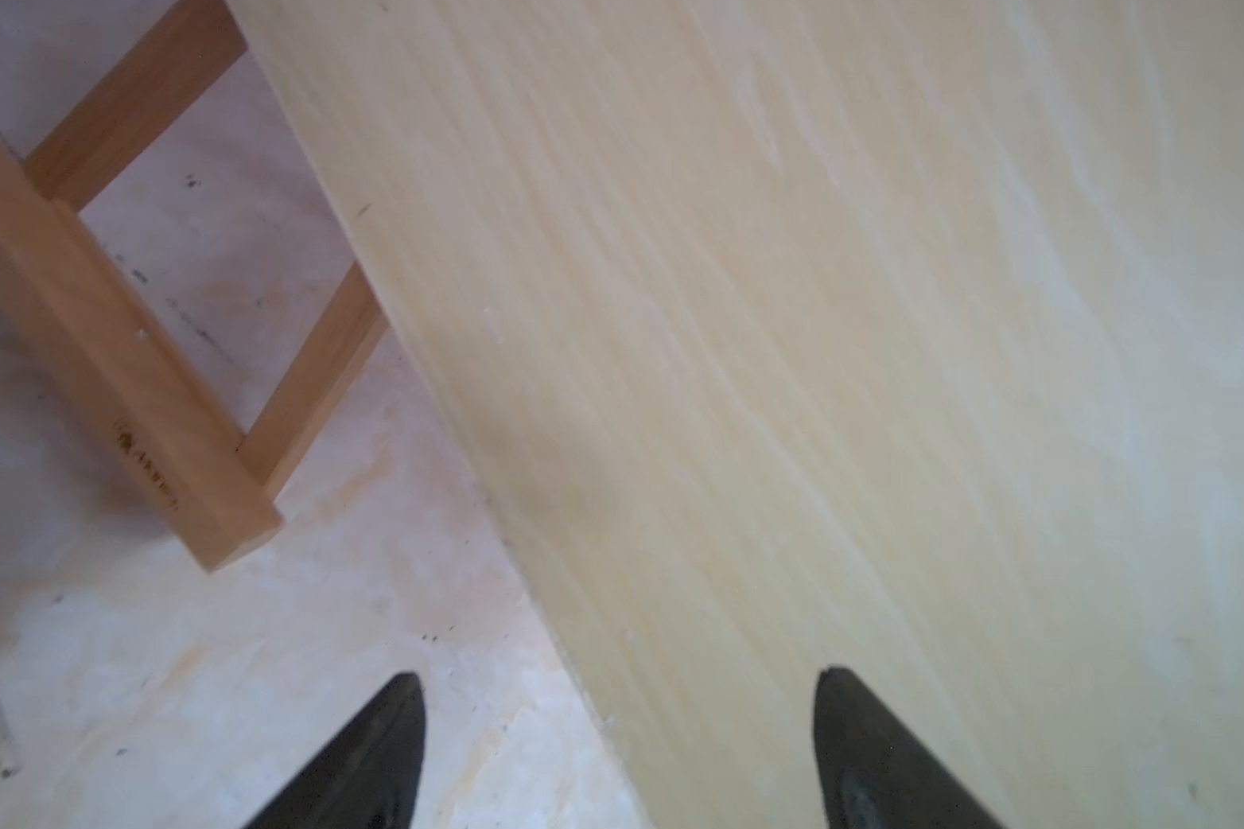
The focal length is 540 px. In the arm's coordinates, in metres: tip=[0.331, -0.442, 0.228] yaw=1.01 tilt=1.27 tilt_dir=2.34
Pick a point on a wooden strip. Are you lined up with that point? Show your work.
Wooden strip: at (189, 48)
Spot straight below the gripper: (310, 814)
Error right in the picture ≈ -0.149 m
Error up in the picture ≈ 0.198 m
Picture right, in the arm's axes = (cos(yaw), sin(yaw)) = (cos(1.01), sin(1.01)) = (0.532, 0.847)
Picture up, in the arm's axes = (-sin(yaw), cos(yaw)) = (-0.847, 0.532)
Move = error right × picture right + error up × picture up = -0.149 × (0.532, 0.847) + 0.198 × (-0.847, 0.532) = (-0.247, -0.021) m
Target = tip + move = (0.331, -0.442) + (-0.247, -0.021) = (0.084, -0.463) m
Length of the move = √((-0.247)² + (-0.021)²) = 0.248 m
Lined up (within 0.02 m)? 0.248 ≥ 0.02, so no
